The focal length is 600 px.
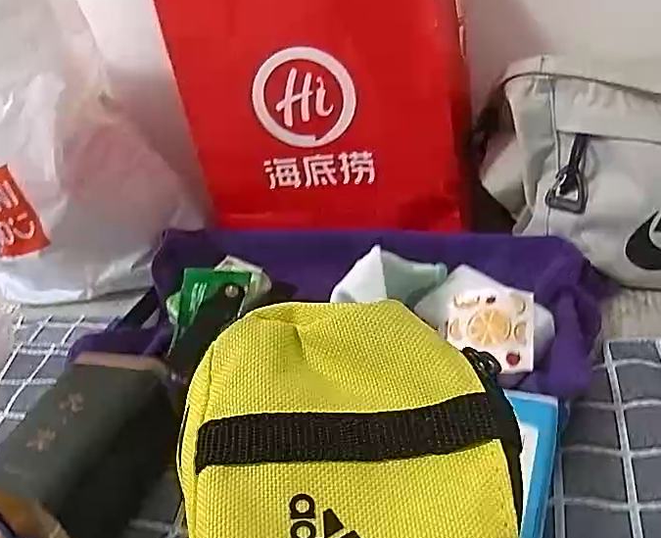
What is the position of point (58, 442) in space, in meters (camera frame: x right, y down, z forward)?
(-0.154, 0.090, 0.304)

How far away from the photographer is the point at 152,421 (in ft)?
1.125

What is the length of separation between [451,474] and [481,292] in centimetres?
28.7

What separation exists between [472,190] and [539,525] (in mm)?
338

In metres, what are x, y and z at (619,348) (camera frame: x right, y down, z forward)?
(0.199, 0.047, 0.381)

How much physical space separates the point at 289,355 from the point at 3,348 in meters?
0.154

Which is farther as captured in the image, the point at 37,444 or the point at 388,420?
the point at 37,444

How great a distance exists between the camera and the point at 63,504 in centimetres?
27.3

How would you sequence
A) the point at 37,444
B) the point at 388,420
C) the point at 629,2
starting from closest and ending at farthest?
1. the point at 388,420
2. the point at 37,444
3. the point at 629,2

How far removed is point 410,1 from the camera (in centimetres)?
41.5

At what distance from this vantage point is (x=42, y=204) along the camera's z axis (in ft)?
1.599

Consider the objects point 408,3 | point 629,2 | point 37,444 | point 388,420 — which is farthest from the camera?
point 629,2

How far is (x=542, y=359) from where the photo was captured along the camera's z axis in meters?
0.341

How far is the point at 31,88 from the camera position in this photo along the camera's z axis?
1.472ft

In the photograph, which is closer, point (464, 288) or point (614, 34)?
point (464, 288)

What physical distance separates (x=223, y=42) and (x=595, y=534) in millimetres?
439

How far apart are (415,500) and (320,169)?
42.8 cm

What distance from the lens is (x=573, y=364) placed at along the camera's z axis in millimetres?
330

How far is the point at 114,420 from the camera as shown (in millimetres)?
318

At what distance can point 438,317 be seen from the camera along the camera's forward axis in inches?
14.81

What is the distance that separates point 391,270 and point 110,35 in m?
0.457

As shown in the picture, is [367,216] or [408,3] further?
[367,216]

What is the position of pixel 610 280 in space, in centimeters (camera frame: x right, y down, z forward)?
(22.2, 0.1, 44.9)
